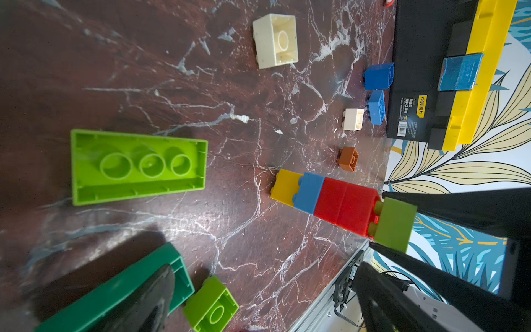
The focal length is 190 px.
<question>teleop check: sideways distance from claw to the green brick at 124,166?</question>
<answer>7.4 cm left, roughly.</answer>
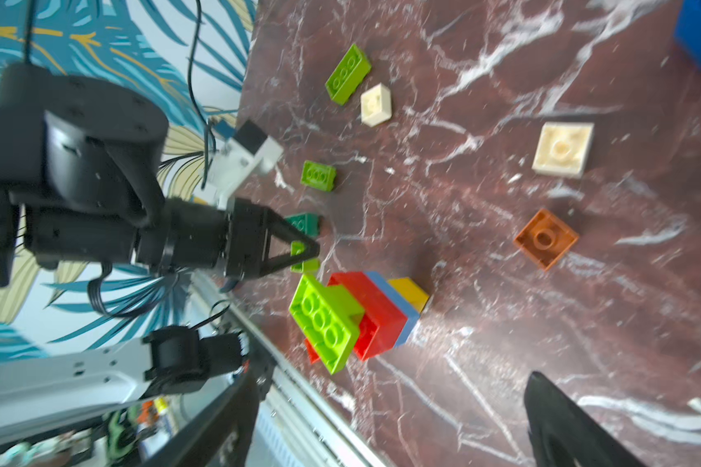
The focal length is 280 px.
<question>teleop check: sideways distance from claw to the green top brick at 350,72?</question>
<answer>5.5 cm left, roughly.</answer>
